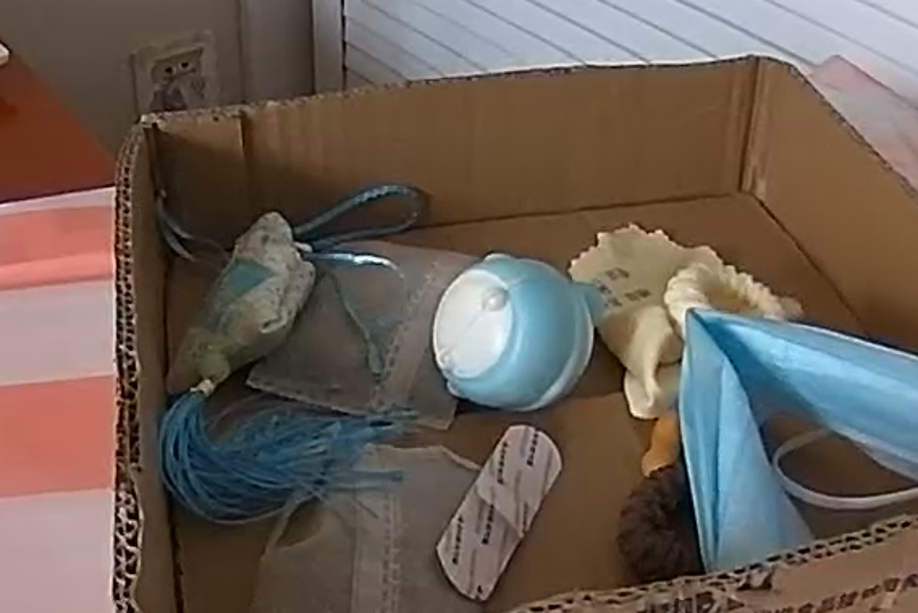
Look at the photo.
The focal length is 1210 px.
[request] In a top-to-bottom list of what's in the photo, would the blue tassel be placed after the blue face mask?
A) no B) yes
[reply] A)
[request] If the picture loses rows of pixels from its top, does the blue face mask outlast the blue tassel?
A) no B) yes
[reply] B)
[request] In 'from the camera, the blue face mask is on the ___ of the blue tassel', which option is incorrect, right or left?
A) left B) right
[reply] A)
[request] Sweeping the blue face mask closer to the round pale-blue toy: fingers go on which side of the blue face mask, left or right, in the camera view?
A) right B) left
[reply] A)
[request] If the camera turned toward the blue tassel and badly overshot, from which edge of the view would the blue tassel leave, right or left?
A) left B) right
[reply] B)
